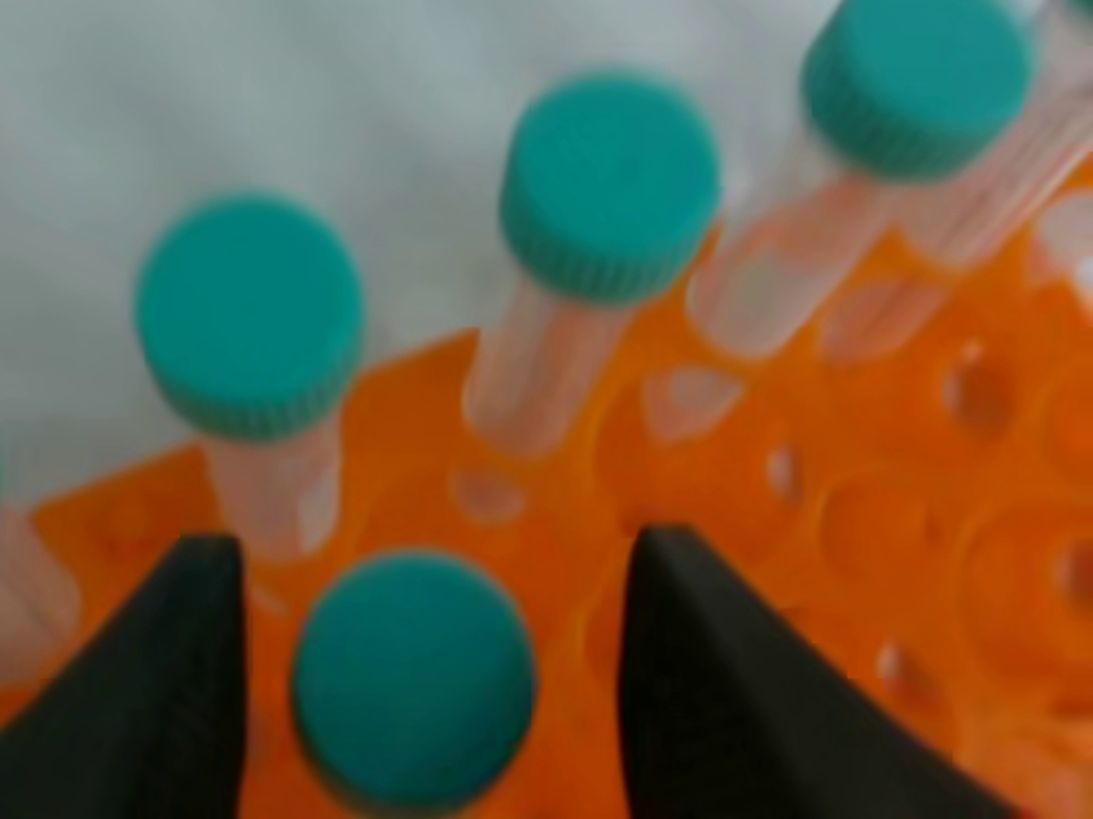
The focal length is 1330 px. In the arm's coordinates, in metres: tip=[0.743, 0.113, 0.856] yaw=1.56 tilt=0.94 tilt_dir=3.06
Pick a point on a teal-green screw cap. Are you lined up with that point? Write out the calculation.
Teal-green screw cap: pixel (251, 312)
Spot straight below the gripper: (439, 624)
Error right in the image ≈ -0.019 m
Error up in the image ≈ 0.033 m
Image right, in the arm's axes = (cos(yaw), sin(yaw)) = (cos(1.56), sin(1.56)) = (0.011, 1.000)
Image up, in the arm's axes = (-sin(yaw), cos(yaw)) = (-1.000, 0.011)
Move = error right × image right + error up × image up = -0.019 × (0.011, 1.000) + 0.033 × (-1.000, 0.011) = (-0.033, -0.019) m
Target = tip + move = (0.743, 0.113) + (-0.033, -0.019) = (0.710, 0.094) m
Distance to move = √((-0.033)² + (-0.019)²) = 0.038 m
Lined up (within 0.02 m)? 0.038 ≥ 0.02, so no
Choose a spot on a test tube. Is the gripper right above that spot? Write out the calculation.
Test tube: pixel (914, 73)
Spot straight below the gripper: (439, 624)
Error right in the image ≈ 0.053 m
Error up in the image ≈ 0.062 m
Image right, in the arm's axes = (cos(yaw), sin(yaw)) = (cos(1.56), sin(1.56)) = (0.011, 1.000)
Image up, in the arm's axes = (-sin(yaw), cos(yaw)) = (-1.000, 0.011)
Move = error right × image right + error up × image up = 0.053 × (0.011, 1.000) + 0.062 × (-1.000, 0.011) = (-0.061, 0.054) m
Target = tip + move = (0.743, 0.113) + (-0.061, 0.054) = (0.682, 0.167) m
Distance to move = √((-0.061)² + 0.054²) = 0.081 m
Lined up (within 0.02 m)? 0.081 ≥ 0.02, so no
